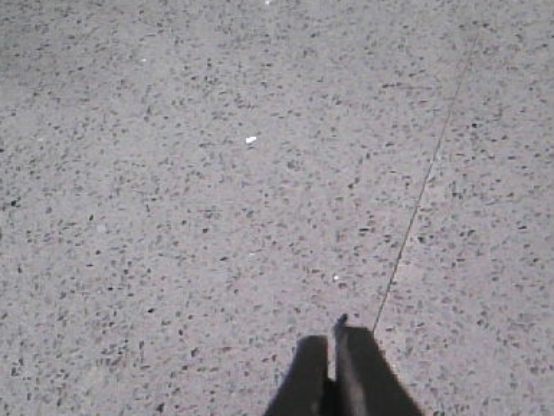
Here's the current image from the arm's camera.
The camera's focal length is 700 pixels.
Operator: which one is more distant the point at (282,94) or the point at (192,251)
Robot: The point at (282,94)
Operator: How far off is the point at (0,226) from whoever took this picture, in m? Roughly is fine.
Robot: 0.30 m
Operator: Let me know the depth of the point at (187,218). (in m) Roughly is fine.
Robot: 0.28 m
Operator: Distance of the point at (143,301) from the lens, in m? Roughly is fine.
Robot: 0.26 m
